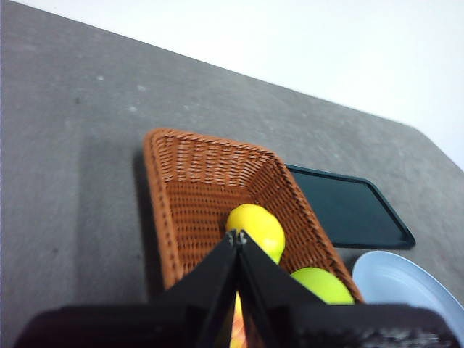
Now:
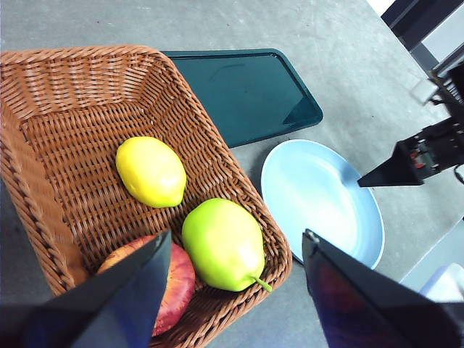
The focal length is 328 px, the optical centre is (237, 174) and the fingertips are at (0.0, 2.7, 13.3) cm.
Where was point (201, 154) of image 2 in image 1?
[298, 235]
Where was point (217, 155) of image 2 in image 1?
[313, 236]
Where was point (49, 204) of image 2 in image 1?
[175, 236]
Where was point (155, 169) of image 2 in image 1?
[261, 228]
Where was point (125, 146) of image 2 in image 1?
[237, 209]
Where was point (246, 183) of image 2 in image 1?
[340, 265]
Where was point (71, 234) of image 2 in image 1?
[181, 269]
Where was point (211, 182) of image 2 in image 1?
[304, 261]
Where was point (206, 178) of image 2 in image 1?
[299, 258]
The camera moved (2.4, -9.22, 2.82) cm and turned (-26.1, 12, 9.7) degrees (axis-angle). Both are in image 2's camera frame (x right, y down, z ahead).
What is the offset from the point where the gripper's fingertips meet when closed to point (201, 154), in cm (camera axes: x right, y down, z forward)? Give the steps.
Same point in image 1: (298, 235)
Lens distortion: small
Corrected for the turn = (298, 235) rotated by (26.1, -12, -9.7) degrees = (225, 78)
Parallax in y = 78 - 154 = -76 px
Pixels from centre = 78 - 174 = -96 px
Depth = (focal length * move down - pixels from centre * move ahead) / parallax = (328 * (-9.22) - (-96) * 2.82) / (-76) = (-3024.16 - (-270.72)) / (-76) = -2753.44 / (-76) = 36.2 cm
Right of the camera = (x - centre x) * depth / focal length = (201 - 237) * 36.2 / 328 = -4.0 cm
Down from the camera = (y - centre y) * depth / focal length = (154 - 174) * 36.2 / 328 = -2.2 cm
From the fingertips = (right, down, depth) - fingertips = (-4.0, -2.2, 36.2) - (0.0, 2.7, 13.3) = (-4.0, -4.9, 22.9) cm
Between the fingers? no
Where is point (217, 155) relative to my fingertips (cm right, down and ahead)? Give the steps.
Same point in image 1: (313, 236)
Lens distortion: small
Corrected for the turn = (313, 236) rotated by (26.1, -12, -9.7) degrees = (240, 76)
Parallax in y = 76 - 155 = -79 px
Pixels from centre = 76 - 174 = -98 px
Depth = (focal length * move down - pixels from centre * move ahead) / parallax = (328 * (-9.22) - (-98) * 2.82) / (-79) = (-3024.16 - (-276.36)) / (-79) = -2747.8 / (-79) = 34.8 cm
Right of the camera = (x - centre x) * depth / focal length = (217 - 237) * 34.8 / 328 = -2.1 cm
Down from the camera = (y - centre y) * depth / focal length = (155 - 174) * 34.8 / 328 = -2.0 cm
From the fingertips = (right, down, depth) - fingertips = (-2.1, -2.0, 34.8) - (0.0, 2.7, 13.3) = (-2.1, -4.7, 21.5) cm
Between the fingers? no
